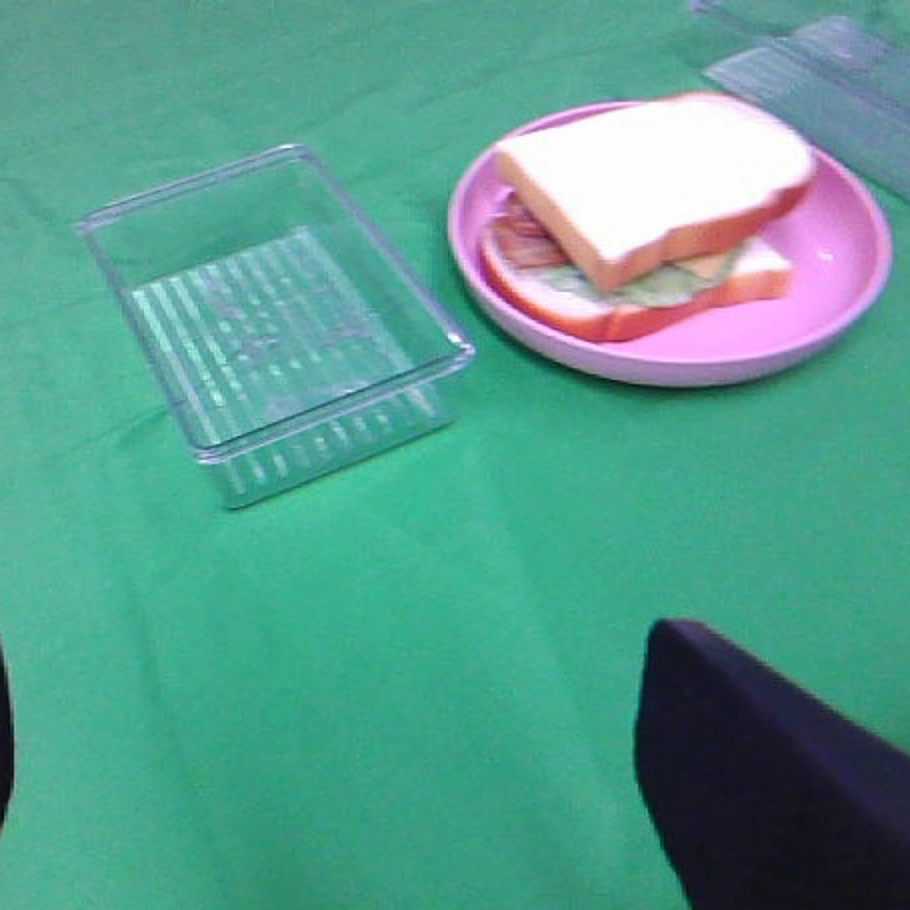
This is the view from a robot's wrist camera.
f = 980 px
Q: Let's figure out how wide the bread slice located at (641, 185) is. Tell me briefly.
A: I'd say 13.5cm.
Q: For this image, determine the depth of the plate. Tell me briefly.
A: 50.8cm.
